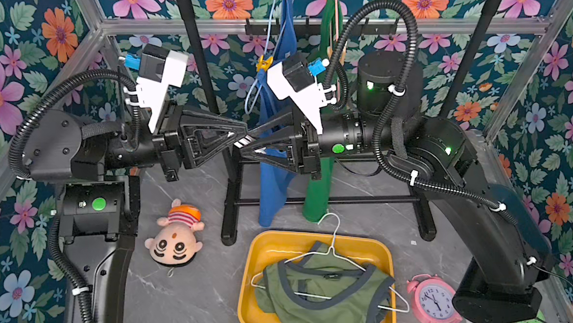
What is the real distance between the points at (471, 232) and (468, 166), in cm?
8.3
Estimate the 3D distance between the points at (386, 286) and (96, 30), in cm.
97.4
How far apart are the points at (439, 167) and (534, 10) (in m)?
0.81
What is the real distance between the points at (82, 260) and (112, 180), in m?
0.10
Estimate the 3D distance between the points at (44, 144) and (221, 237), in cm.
65.0
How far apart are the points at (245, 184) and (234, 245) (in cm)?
20.4
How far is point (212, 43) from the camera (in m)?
1.00
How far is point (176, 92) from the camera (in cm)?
114.0
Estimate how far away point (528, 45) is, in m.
1.01
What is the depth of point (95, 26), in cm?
93.2
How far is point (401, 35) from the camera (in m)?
1.00
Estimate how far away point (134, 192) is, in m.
0.45
